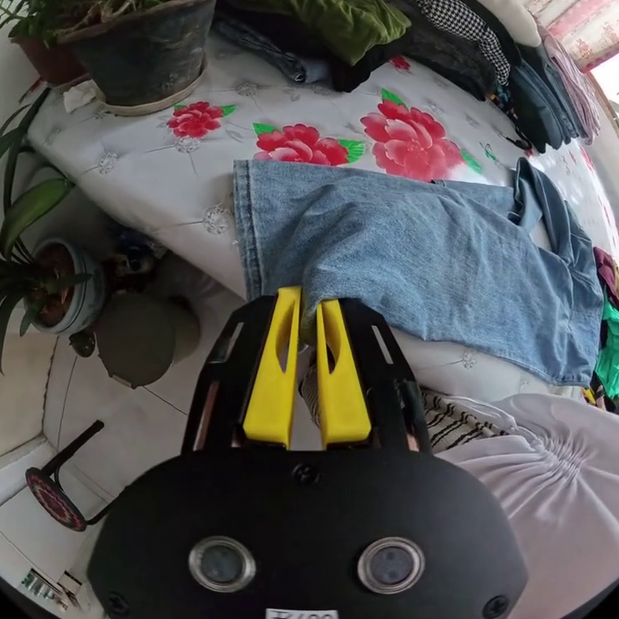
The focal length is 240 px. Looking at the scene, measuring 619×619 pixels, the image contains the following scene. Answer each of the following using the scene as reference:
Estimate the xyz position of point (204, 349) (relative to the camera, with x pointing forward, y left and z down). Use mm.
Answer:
(1002, 465, 180)

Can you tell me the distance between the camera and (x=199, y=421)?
6.5 centimetres

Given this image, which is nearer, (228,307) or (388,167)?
(388,167)

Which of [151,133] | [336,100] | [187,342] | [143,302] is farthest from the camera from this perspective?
[187,342]

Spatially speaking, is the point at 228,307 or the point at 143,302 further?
the point at 228,307

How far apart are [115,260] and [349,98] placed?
0.955m

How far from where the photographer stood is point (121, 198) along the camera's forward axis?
0.231 meters

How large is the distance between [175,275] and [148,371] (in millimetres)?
499

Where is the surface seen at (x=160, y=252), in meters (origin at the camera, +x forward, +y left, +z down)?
(0.809, 0.582, -0.210)

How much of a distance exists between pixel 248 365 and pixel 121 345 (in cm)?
75.5

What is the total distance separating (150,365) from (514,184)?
1.065 meters

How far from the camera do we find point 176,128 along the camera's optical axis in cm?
23.5

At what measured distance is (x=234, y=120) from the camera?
25.4 centimetres

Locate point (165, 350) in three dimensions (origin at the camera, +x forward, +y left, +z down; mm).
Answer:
(629, 423, 127)

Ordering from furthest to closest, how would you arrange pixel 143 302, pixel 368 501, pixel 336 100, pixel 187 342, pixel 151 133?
pixel 187 342
pixel 143 302
pixel 336 100
pixel 151 133
pixel 368 501

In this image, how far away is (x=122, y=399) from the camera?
36.72 inches

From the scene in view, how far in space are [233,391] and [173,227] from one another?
0.816ft

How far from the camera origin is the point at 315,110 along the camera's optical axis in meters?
0.279

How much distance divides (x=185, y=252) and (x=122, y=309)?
1.771 ft

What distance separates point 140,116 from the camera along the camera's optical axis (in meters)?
0.221

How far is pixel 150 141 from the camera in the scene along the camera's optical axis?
0.226 metres

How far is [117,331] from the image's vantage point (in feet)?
1.934

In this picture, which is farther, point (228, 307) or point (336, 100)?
point (228, 307)
